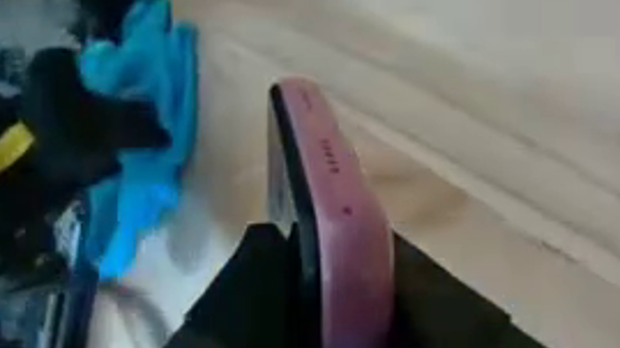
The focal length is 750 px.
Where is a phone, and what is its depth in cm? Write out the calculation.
Position in the image: (326, 210)
Edge pixels: (297, 308), (393, 299)
Apparent span = √((393 − 297)² + (308 − 299)²) = 96 px
Actual span ≈ 1.0 cm
Depth = focal length × actual span ÷ apparent span = 750 × 1.0 ÷ 96 = 7.8 cm
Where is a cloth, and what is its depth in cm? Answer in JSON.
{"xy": [141, 70], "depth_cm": 52.2}
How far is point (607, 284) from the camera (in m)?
0.185
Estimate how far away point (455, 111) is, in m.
0.246
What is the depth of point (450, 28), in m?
0.253
